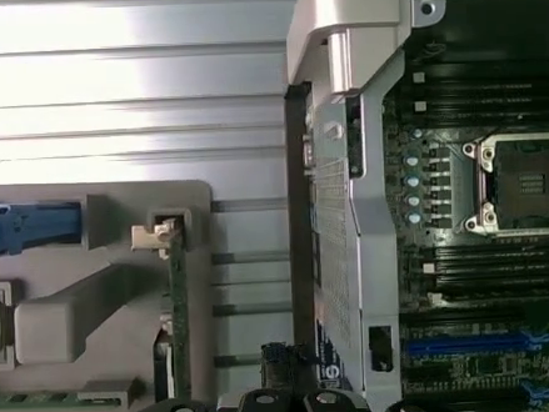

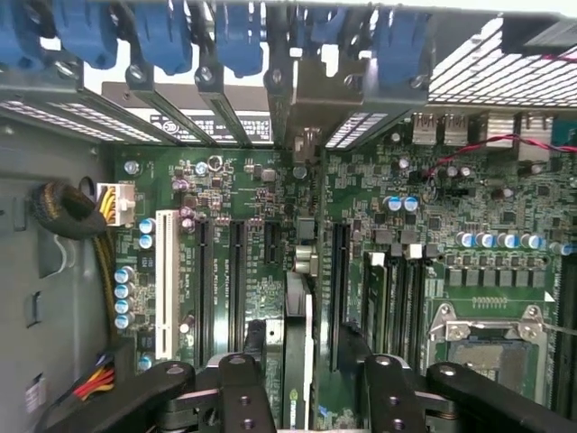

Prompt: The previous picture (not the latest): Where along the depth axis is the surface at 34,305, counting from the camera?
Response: 0.228 m.

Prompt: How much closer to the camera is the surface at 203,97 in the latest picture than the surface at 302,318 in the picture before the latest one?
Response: 0.250 m.

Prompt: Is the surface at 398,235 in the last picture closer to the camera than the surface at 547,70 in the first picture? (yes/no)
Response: Yes.

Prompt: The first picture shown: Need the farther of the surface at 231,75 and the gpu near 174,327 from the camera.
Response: The surface at 231,75.

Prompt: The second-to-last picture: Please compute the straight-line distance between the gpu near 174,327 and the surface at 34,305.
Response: 0.088 m.

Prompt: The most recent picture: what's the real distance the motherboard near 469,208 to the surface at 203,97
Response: 0.174 m.

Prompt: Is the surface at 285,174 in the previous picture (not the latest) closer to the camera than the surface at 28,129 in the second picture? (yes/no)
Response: No.

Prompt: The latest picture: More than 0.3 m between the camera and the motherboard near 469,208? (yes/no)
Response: No.

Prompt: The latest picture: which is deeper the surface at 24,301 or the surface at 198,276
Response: The surface at 198,276.

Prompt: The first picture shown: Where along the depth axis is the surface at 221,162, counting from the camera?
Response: 0.374 m.

